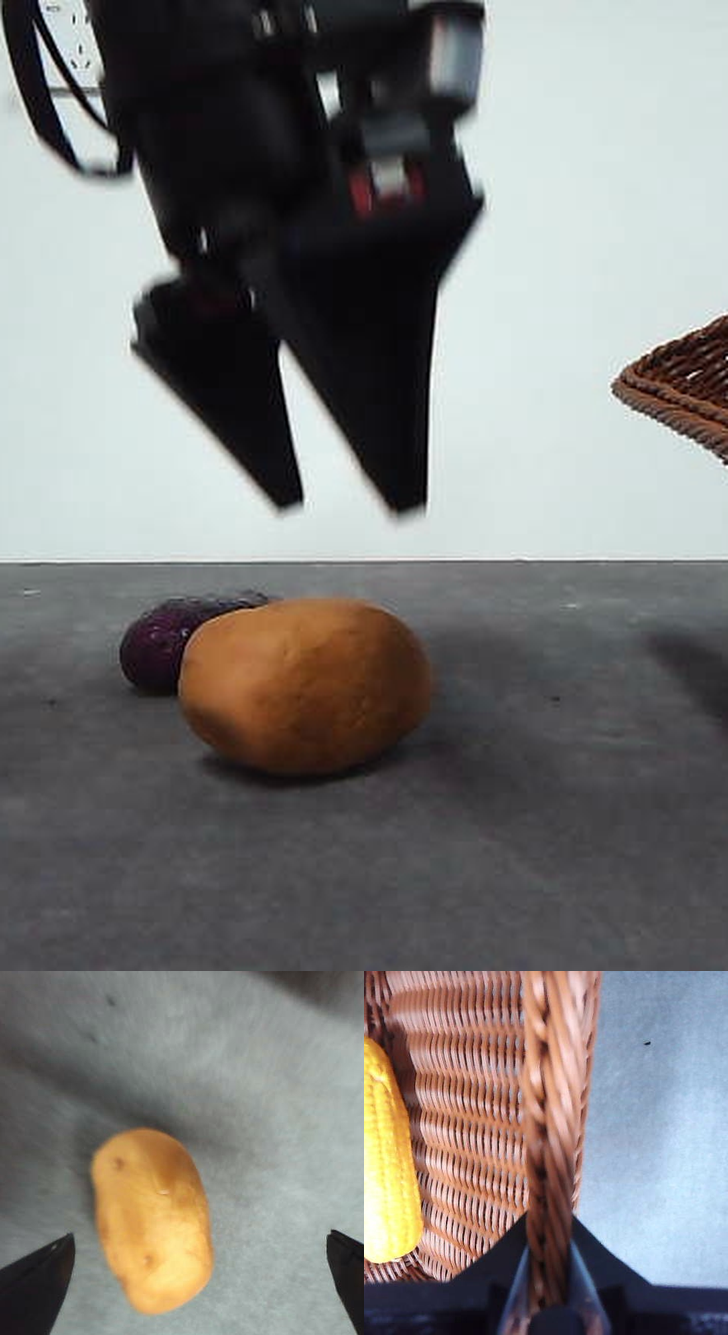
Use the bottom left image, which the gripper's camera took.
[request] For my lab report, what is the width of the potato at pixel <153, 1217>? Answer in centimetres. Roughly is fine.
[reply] 6 cm
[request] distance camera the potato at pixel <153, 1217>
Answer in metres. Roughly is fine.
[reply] It's about 0.17 m away.
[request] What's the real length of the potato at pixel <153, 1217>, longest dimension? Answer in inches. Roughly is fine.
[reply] It's 4 in long.
